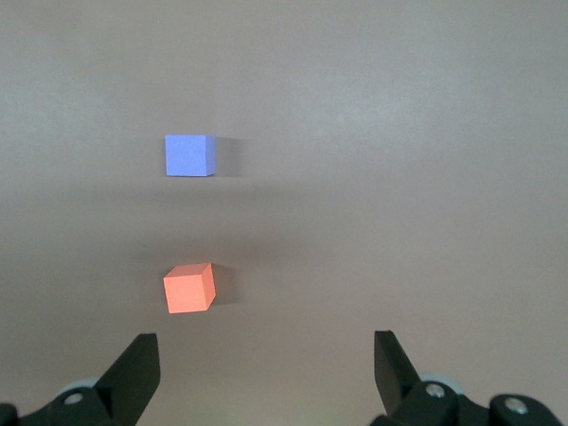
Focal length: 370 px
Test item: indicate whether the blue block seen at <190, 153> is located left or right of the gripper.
Left
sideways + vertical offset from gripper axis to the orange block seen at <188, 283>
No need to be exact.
15 cm to the left, then 11 cm down
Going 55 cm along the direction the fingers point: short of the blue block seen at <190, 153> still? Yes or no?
No
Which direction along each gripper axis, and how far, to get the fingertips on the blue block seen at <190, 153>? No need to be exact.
13 cm to the left, then 9 cm up, then 39 cm forward
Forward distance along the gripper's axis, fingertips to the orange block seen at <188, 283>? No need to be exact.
40 cm
